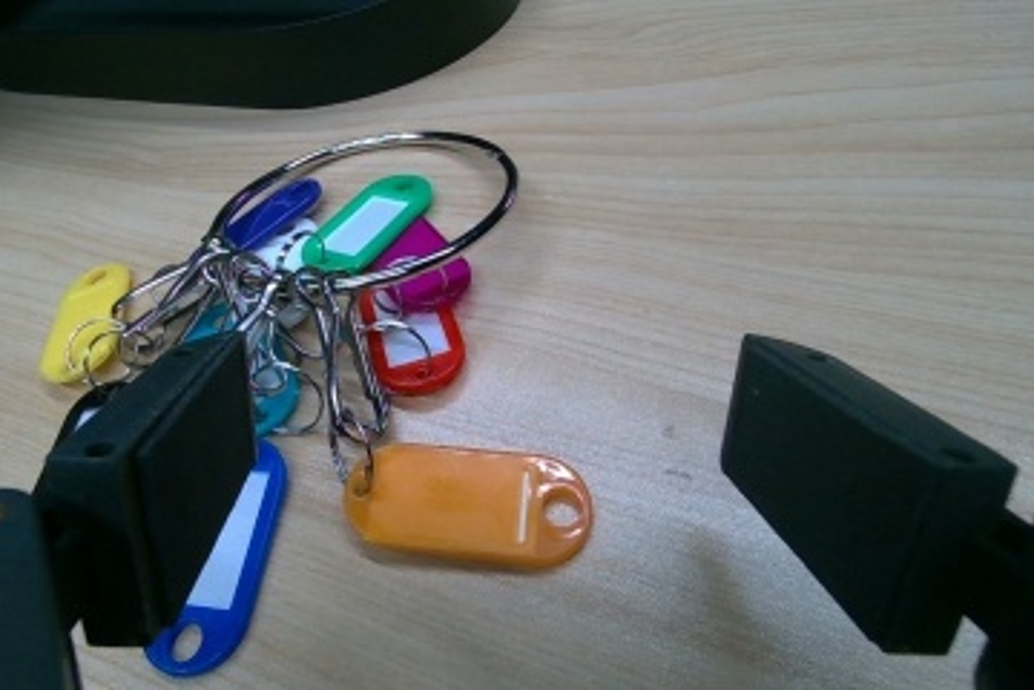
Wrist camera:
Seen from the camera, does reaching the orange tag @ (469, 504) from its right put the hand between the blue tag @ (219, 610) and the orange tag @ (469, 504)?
no
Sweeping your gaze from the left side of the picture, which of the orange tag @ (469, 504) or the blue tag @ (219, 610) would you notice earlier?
the blue tag
